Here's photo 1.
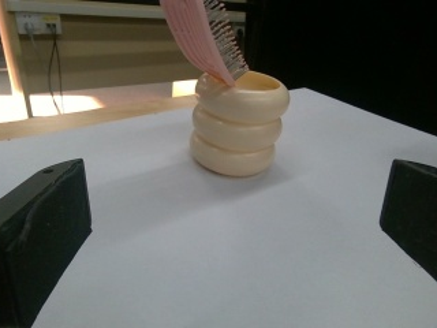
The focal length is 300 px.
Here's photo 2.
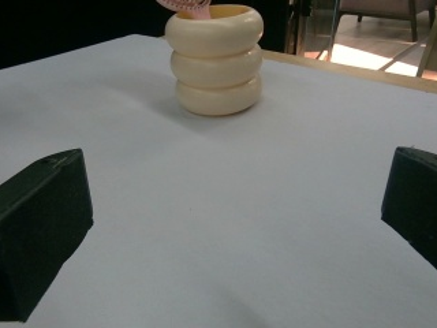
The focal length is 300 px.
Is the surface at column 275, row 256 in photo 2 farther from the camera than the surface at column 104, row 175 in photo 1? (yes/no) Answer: no
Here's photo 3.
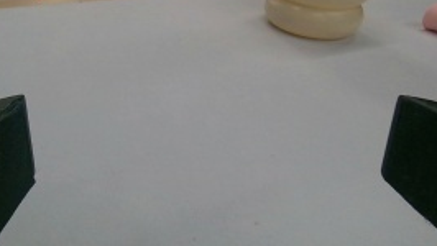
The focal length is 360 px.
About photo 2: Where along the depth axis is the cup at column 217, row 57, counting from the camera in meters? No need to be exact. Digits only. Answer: 0.30
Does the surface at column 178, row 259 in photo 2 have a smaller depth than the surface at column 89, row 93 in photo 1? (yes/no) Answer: yes
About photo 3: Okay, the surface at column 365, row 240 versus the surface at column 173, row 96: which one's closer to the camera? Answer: surface at column 365, row 240
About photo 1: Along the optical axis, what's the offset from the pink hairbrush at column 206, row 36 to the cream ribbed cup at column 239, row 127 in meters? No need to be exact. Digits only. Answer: 0.07
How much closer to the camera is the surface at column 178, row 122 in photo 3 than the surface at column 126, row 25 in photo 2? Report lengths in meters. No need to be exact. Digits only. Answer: 0.76
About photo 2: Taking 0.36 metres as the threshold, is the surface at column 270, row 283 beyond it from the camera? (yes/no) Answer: no
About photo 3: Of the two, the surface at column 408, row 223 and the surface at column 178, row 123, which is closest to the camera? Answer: surface at column 408, row 223
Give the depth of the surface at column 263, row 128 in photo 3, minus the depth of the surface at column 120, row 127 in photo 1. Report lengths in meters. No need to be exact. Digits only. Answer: -0.16
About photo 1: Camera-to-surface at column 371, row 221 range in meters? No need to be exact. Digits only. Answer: 0.31
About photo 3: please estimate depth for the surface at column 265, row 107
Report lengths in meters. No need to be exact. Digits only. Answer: 0.27
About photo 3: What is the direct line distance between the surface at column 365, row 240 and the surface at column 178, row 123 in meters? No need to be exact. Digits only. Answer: 0.12
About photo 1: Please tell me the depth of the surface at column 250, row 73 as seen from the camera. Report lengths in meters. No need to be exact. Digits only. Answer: 0.36
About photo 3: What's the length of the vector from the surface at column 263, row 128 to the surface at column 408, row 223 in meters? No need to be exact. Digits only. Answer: 0.09
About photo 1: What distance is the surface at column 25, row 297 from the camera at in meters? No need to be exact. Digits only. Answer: 0.06
